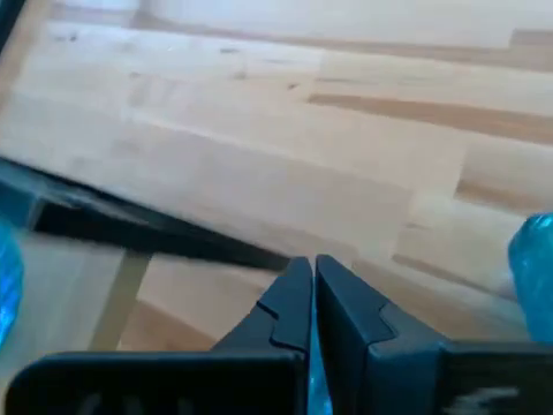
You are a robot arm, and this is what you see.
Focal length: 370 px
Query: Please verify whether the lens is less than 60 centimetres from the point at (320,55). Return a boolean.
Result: True
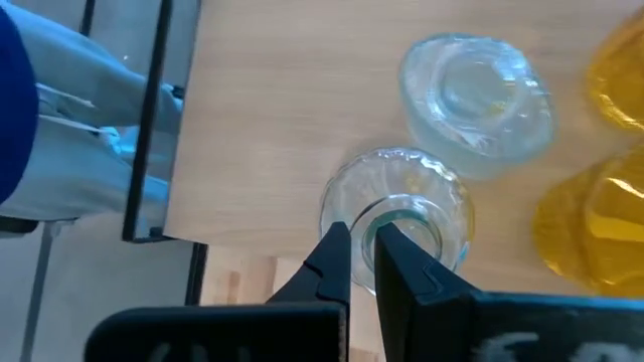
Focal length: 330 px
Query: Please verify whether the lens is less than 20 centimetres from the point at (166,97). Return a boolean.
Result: False
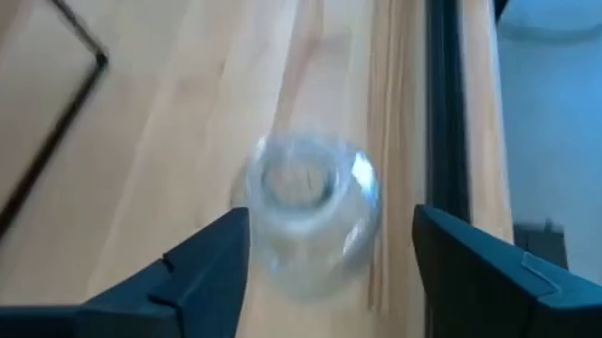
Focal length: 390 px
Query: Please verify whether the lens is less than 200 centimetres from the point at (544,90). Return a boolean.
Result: True
